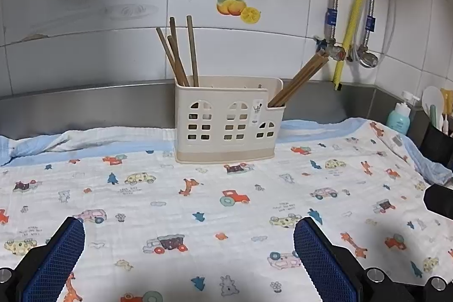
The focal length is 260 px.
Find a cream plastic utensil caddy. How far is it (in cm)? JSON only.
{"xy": [225, 119], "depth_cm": 42.8}
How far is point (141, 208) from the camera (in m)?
0.364
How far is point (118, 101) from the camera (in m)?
0.493
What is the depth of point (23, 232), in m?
0.298
